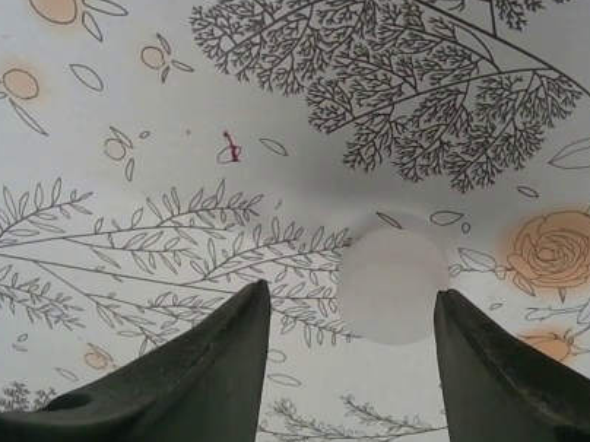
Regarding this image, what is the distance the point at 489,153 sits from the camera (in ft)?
0.459

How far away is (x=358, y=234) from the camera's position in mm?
159

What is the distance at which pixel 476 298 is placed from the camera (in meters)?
0.164

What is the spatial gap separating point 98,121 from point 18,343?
0.094m

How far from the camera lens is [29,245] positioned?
0.587ft

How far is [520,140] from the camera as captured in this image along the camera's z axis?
0.137m

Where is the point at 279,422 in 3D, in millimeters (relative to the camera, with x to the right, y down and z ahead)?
(-5, 72, 207)

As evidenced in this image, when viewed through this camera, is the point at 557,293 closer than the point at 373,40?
No

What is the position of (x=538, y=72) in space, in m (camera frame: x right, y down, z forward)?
(0.056, -0.034, 0.127)

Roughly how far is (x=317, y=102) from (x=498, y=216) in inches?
2.23

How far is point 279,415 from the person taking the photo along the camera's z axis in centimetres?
20.5

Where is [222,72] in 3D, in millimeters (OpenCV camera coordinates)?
(-17, -36, 140)

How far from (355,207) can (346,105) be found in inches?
1.14

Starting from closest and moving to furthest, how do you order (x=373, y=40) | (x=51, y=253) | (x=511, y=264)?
(x=373, y=40), (x=511, y=264), (x=51, y=253)

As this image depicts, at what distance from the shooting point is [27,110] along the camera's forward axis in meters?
0.154

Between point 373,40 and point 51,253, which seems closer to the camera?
point 373,40

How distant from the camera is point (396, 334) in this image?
162 mm

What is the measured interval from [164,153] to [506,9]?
91 millimetres

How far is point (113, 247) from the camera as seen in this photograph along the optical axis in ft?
0.571

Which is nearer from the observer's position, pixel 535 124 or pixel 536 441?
pixel 536 441

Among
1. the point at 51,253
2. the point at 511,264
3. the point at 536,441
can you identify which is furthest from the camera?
the point at 51,253

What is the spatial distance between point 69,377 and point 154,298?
54mm

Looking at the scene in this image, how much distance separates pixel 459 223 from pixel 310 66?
0.189 ft
